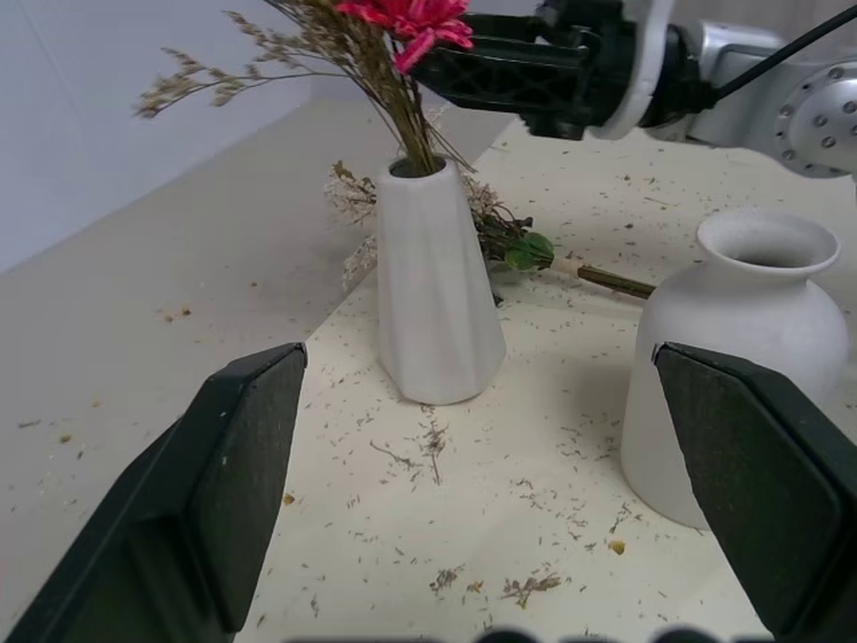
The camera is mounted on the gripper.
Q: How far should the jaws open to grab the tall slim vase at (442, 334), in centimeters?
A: 5.7 cm
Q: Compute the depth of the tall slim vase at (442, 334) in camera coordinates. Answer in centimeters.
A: 27.4 cm
